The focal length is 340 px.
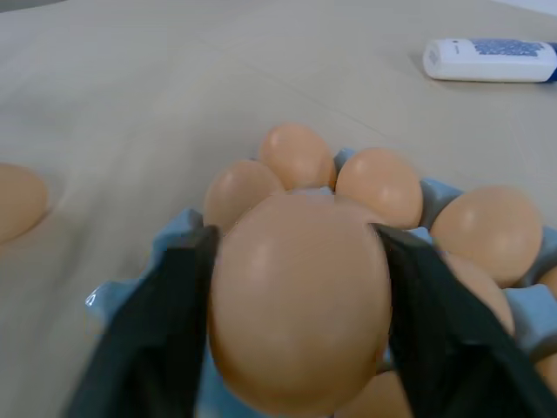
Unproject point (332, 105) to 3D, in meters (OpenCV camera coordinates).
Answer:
(0.053, -0.090, 0.304)

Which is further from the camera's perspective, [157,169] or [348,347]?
[157,169]

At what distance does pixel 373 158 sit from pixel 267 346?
130mm

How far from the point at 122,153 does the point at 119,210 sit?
0.058m

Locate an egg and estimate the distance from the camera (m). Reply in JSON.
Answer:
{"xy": [300, 300], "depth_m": 0.069}

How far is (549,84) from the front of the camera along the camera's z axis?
33.8cm

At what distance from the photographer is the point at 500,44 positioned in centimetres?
34.0

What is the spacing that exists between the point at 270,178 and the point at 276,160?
2.1cm

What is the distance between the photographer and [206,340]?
3.03 inches

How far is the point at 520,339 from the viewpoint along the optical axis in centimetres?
12.3

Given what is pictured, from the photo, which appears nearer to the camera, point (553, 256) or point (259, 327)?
point (259, 327)

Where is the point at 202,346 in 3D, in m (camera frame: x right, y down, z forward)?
(-0.015, 0.029, 0.072)

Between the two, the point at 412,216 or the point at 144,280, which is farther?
the point at 412,216

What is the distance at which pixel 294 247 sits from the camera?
0.074m

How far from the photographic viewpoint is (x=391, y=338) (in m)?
0.081

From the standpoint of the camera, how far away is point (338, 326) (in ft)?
0.225

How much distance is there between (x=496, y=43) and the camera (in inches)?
13.43

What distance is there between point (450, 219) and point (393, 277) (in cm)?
9.9
